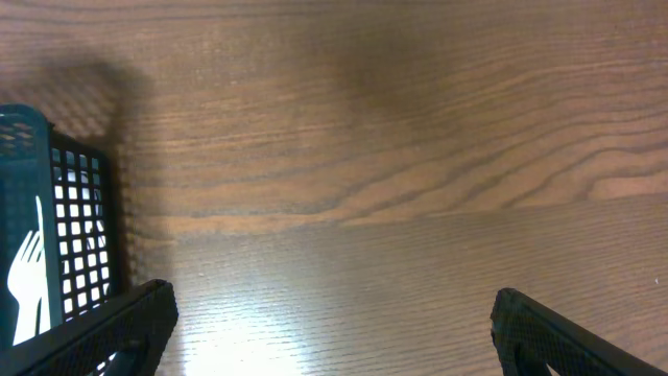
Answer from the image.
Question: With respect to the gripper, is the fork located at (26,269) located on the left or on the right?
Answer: left

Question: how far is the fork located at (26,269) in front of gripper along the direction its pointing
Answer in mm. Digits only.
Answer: 143

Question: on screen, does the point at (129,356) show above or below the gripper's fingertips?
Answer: below

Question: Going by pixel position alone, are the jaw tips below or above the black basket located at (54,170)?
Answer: below

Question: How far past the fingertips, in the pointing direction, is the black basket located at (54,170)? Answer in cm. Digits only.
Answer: 13.3

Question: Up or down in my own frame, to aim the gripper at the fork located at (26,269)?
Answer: down

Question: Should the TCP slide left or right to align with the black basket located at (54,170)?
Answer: left

